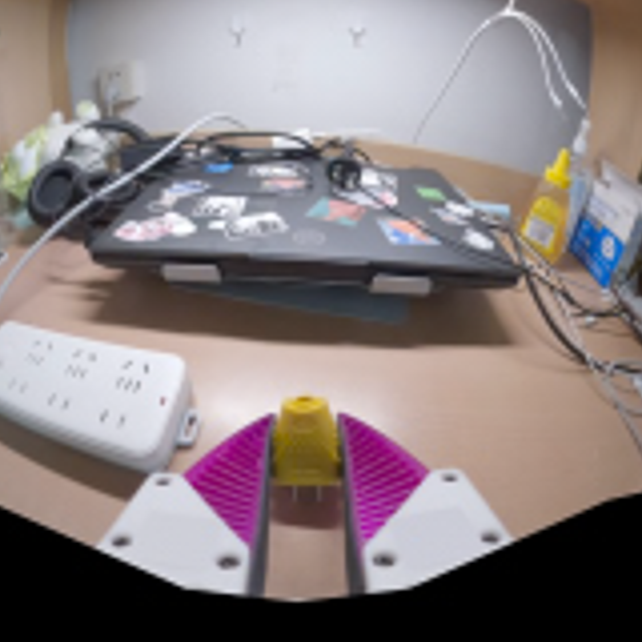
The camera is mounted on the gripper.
Between the surface at x=411, y=499 and the surface at x=162, y=162, the one that comes first in depth is the surface at x=411, y=499.
In this photo, of the surface at x=198, y=186 and the surface at x=70, y=359, the one closer to the camera is the surface at x=70, y=359.
Relative to the camera, the surface at x=511, y=138 sits at a depth of 57.6 centimeters.
The surface at x=367, y=403 lies at roughly 22.7 centimeters from the camera.
Along the camera's viewing axis, the surface at x=475, y=126 is 56.9 centimeters out.
The estimated distance from the surface at x=475, y=126 to the surface at x=511, y=138 is 9.1 centimeters.
The real-world distance between the surface at x=162, y=162 and the surface at x=198, y=186 is approximately 14.4 centimeters.
